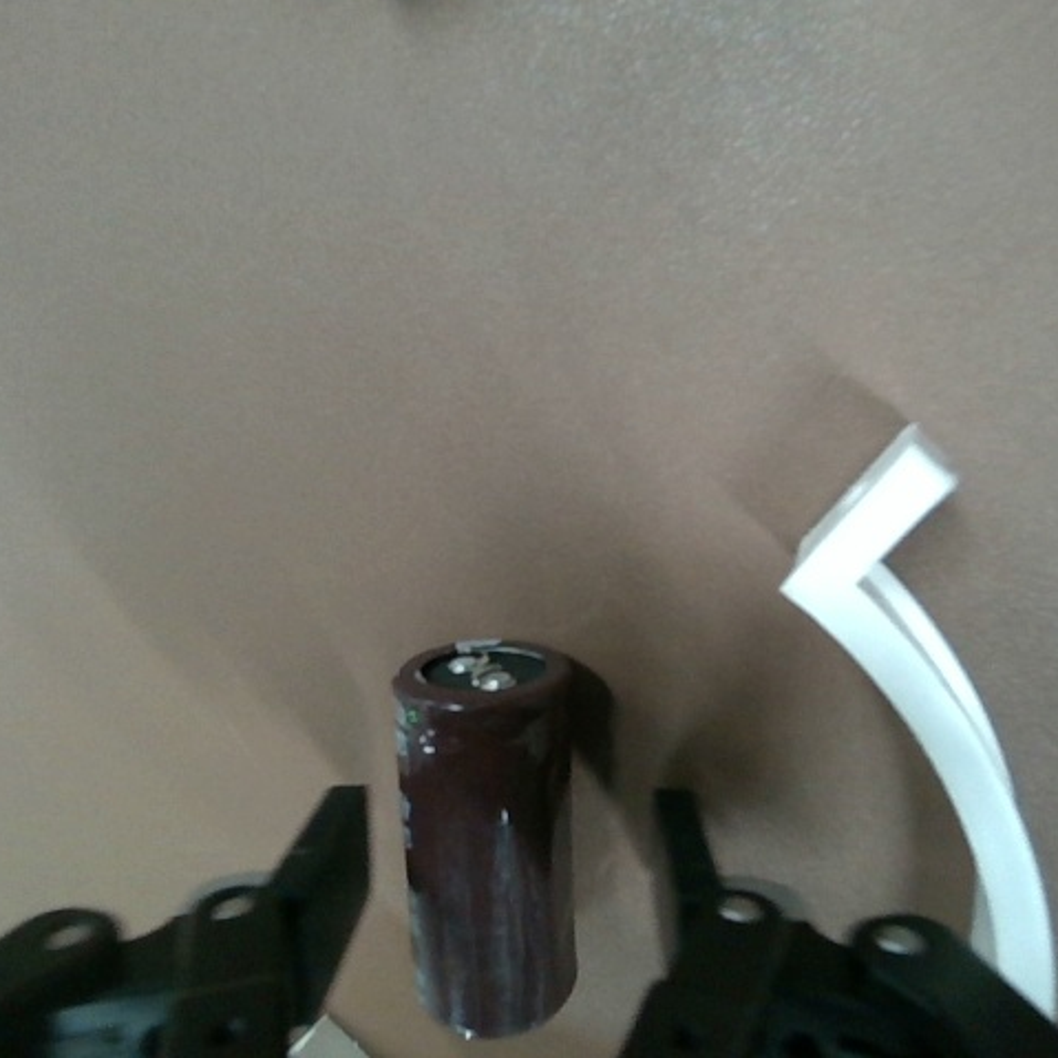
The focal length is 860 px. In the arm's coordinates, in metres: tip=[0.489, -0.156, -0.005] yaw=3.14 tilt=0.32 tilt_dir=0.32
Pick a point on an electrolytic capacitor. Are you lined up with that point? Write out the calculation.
Electrolytic capacitor: at (489, 862)
Going straight down, the gripper lands at: (507, 860)
Gap right in the image ≈ 0.009 m (measured parallel to the ground, though from here the point appears left of the landing spot)
Gap up in the image ≈ 0.019 m
Image right, in the arm's axes = (cos(yaw), sin(yaw)) = (cos(3.14), sin(3.14)) = (-1.000, 0.002)
Image up, in the arm's axes = (-sin(yaw), cos(yaw)) = (-0.002, -1.000)
Move = gap right * image right + gap up * image up = 0.009 * (-1.000, 0.002) + 0.019 * (-0.002, -1.000) = (-0.009, -0.019) m
Goal = tip + move = (0.489, -0.156) + (-0.009, -0.019) = (0.480, -0.175) m
Distance to move = sqrt((-0.009)^2 + (-0.019)^2) = 0.021 m
Lined up (within 0.02 m)? 0.021 >= 0.02, so no
